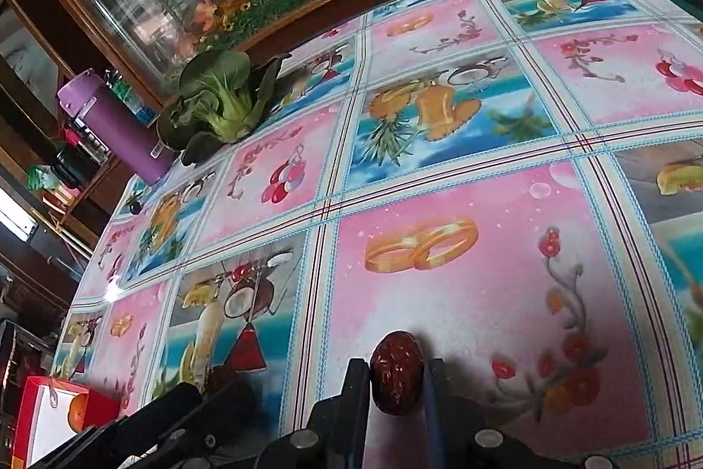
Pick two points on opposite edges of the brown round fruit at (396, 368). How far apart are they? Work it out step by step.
True size ≈ 3.0 cm
Edges: (396, 331), (396, 415)
Size in the image = 415 - 331 = 84 px
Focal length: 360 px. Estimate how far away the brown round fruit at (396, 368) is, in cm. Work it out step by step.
Depth = focal length * true size / size in the image = 360 * 3.0 / 84 = 12.9 cm
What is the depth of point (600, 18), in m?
0.214
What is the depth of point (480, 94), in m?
0.211
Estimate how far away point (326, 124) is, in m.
0.269
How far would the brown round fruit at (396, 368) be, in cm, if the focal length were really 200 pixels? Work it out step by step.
Depth = focal length * true size / size in the image = 200 * 3.0 / 84 = 7.1 cm
